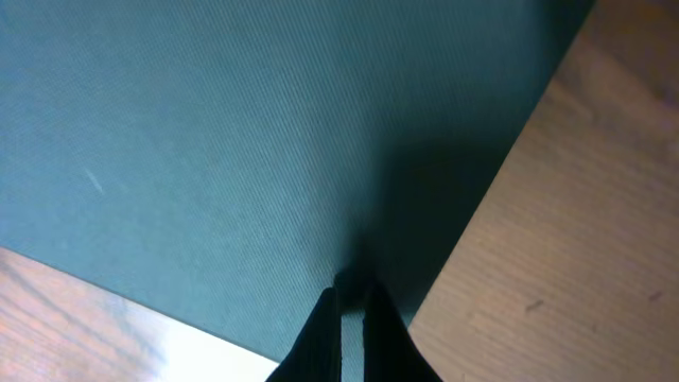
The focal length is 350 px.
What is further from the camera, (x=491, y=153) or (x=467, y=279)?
(x=467, y=279)

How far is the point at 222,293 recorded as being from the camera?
101 mm

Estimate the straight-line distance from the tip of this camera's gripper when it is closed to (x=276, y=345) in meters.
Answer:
0.02

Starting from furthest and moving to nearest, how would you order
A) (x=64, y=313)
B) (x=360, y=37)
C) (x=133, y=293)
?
1. (x=64, y=313)
2. (x=133, y=293)
3. (x=360, y=37)

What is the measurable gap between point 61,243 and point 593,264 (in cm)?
22.7

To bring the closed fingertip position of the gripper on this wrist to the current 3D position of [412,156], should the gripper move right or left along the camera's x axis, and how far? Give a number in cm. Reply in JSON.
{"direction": "right", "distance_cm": 2.0}

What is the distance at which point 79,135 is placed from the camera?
0.310ft

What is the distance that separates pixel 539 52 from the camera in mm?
80

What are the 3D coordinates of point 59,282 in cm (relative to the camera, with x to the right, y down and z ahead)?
(-17.3, 5.8, 21.3)

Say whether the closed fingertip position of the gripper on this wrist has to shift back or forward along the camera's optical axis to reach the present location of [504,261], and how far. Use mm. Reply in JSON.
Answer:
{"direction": "forward", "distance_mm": 84}

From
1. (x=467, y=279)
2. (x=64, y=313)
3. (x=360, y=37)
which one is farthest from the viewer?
(x=64, y=313)

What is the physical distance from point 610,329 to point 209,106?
8.82 inches

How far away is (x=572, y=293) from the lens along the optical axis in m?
0.18

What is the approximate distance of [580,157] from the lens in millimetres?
160

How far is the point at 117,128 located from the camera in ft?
0.30

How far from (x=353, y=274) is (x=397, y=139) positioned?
0.128 feet

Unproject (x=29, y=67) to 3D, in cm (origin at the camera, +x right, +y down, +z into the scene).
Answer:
(-8.2, -3.3, 9.1)

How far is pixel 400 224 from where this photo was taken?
93 mm

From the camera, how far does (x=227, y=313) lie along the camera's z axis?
10.3 cm

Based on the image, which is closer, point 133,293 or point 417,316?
point 133,293

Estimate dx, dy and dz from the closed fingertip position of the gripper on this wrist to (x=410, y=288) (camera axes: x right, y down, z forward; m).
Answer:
(0.021, -0.007, 0.002)

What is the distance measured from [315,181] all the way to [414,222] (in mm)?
29

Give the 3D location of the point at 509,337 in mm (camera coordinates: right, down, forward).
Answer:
(97, 83, 190)

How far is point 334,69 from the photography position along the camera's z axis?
8.5 centimetres

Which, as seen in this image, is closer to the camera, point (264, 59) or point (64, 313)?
point (264, 59)

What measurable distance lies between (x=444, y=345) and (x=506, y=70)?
0.17m

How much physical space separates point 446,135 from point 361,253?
0.126 ft
